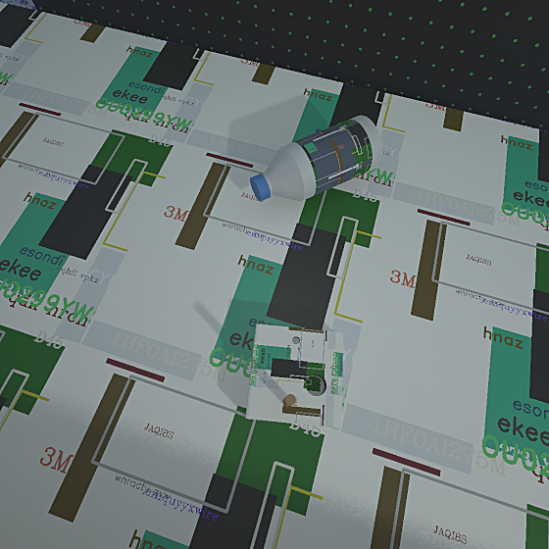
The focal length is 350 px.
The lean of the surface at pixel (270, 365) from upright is 90°.
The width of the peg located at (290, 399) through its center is 0.9 cm.
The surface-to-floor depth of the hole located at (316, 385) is 2.3 cm.
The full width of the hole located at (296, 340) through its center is 0.8 cm.
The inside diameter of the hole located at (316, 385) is 2.1 cm.
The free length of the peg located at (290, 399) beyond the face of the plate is 5.4 cm.
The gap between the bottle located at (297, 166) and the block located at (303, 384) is 14.9 cm.
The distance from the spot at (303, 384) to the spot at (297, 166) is 23.6 cm.
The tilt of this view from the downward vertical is 22°.
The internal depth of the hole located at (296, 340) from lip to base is 0.5 cm.
